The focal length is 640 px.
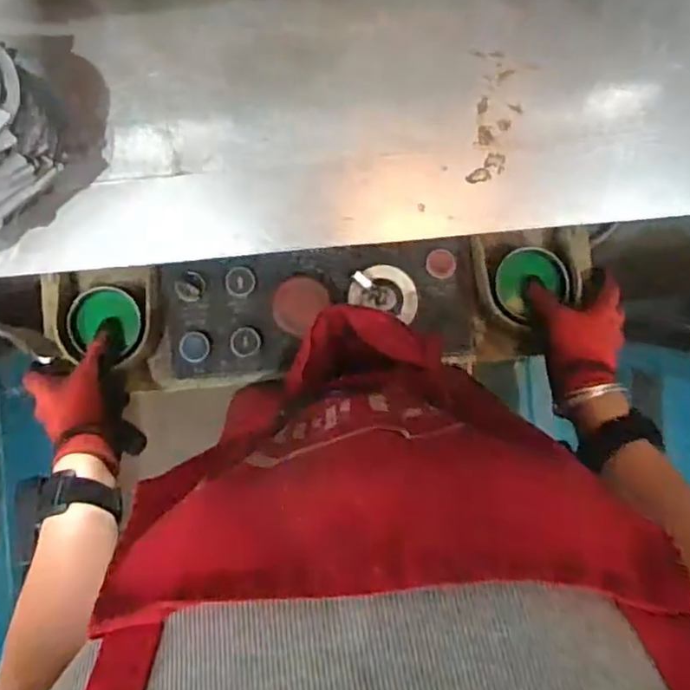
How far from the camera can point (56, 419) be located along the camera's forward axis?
0.557 metres

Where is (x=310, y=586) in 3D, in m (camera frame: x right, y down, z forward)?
(-0.013, 0.089, 0.243)

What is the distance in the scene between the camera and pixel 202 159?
548 mm

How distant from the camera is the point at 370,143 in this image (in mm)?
545

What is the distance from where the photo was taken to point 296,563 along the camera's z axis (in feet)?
0.823

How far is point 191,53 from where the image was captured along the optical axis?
528 millimetres

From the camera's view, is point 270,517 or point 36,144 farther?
point 36,144

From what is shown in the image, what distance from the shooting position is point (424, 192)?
54.9 centimetres

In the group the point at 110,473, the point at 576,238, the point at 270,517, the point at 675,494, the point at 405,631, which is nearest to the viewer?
the point at 405,631

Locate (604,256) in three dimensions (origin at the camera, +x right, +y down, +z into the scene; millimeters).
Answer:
(555, -191, 1374)

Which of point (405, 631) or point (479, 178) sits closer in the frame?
point (405, 631)

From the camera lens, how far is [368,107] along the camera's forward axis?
0.540m

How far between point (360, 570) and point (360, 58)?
437mm

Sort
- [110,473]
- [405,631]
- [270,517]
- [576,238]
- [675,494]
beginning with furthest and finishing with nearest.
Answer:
1. [576,238]
2. [110,473]
3. [675,494]
4. [270,517]
5. [405,631]

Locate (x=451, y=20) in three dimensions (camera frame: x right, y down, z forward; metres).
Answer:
(0.090, -0.276, 0.531)

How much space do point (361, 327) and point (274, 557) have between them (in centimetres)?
29.8

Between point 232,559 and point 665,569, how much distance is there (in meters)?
0.162

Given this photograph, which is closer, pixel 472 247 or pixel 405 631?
pixel 405 631

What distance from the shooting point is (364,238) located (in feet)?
1.837

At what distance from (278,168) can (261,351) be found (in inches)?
7.24

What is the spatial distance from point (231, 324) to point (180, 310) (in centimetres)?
5.3

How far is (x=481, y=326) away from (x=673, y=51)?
0.979ft

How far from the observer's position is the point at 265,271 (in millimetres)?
646
